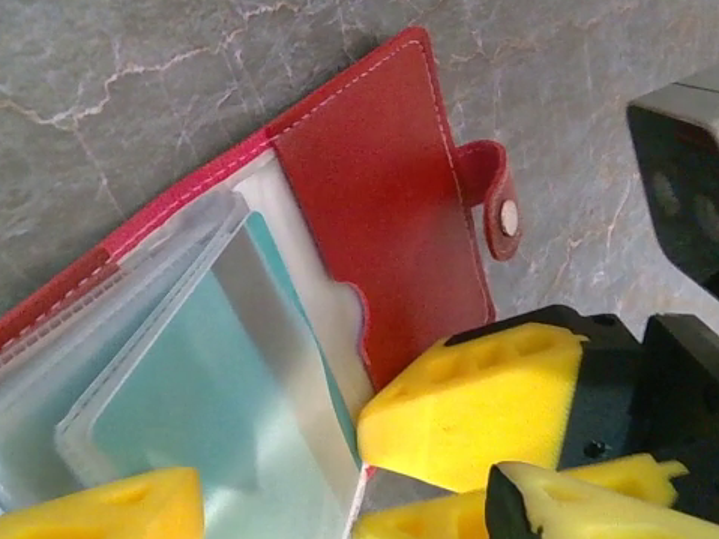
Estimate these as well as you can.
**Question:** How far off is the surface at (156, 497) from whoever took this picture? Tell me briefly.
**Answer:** Around 7.9 cm.

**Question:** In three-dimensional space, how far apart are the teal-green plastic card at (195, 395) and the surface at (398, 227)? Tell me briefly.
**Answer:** About 7.4 cm apart.

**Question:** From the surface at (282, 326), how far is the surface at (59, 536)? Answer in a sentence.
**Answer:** I'd say 6.7 cm.

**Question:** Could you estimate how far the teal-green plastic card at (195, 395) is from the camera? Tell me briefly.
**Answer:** Close to 11.0 cm.

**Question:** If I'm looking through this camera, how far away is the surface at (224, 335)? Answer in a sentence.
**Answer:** It's roughly 11.5 cm from the lens.

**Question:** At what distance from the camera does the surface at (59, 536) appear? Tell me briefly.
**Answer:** About 7.0 cm.

